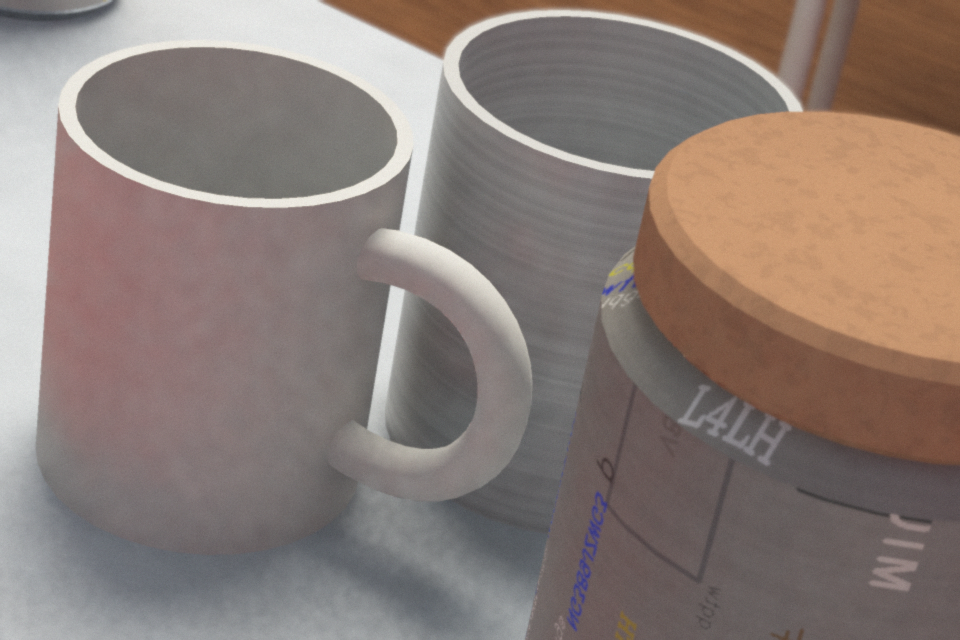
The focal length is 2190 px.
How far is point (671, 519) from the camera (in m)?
0.28
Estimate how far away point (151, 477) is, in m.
0.41
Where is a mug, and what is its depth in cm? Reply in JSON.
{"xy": [243, 302], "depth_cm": 39.0}
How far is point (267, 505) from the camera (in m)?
0.42
